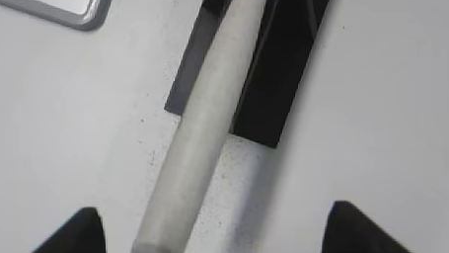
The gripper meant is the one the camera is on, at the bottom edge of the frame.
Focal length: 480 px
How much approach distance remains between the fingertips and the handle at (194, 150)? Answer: 5.4 cm
